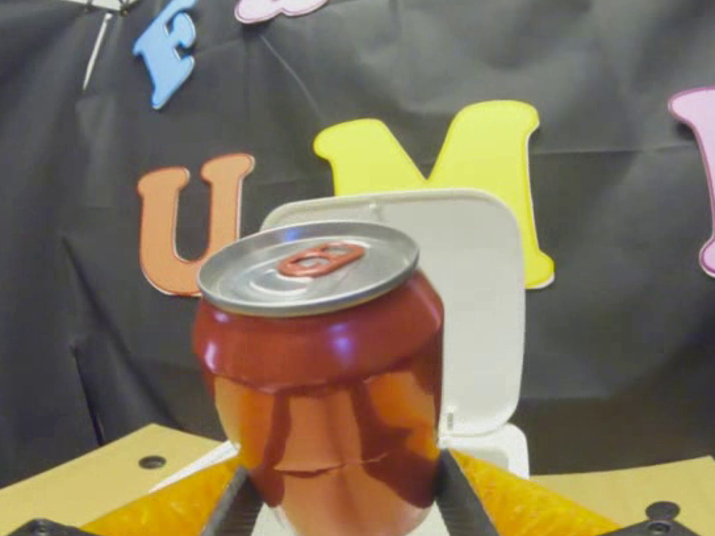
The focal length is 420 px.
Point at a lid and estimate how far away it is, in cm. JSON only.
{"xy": [316, 267], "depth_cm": 10.0}
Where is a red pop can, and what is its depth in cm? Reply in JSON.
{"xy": [316, 335], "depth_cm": 8.4}
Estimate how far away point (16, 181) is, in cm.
80.4
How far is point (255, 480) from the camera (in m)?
0.115
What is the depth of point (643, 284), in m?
0.462
